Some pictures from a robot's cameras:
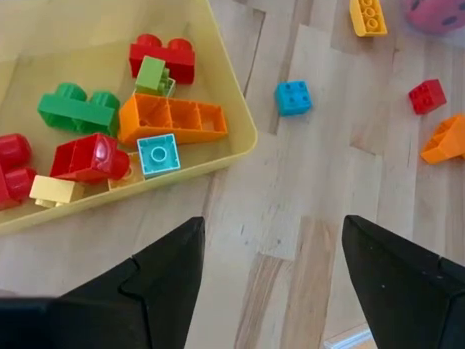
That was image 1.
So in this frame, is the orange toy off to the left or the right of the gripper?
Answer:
right
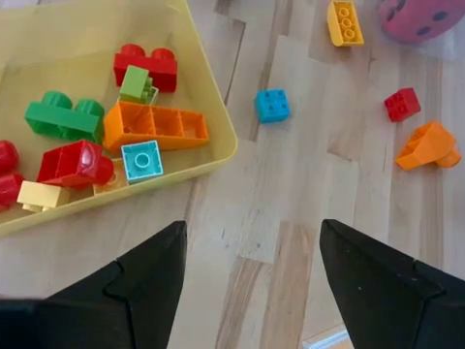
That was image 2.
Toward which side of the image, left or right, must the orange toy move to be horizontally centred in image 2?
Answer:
left
